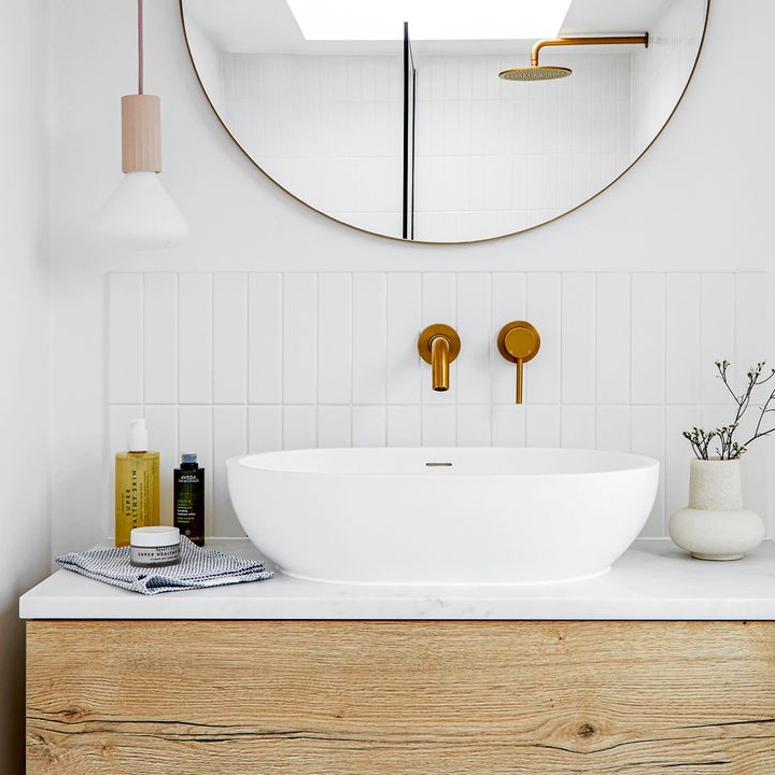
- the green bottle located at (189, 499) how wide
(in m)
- To grasp the green bottle located at (189, 499), the gripper must open about 0.04 m.
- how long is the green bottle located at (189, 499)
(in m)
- Based on the photo, the length of the green bottle located at (189, 499) is estimated at 0.12 m.
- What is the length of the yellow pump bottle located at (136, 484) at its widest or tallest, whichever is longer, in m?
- Physically, the yellow pump bottle located at (136, 484) is about 0.17 m in length.
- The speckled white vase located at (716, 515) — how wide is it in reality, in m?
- The width of the speckled white vase located at (716, 515) is 0.12 m.
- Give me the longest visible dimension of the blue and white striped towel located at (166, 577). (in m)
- Measured along its longest side, the blue and white striped towel located at (166, 577) is about 0.25 m.
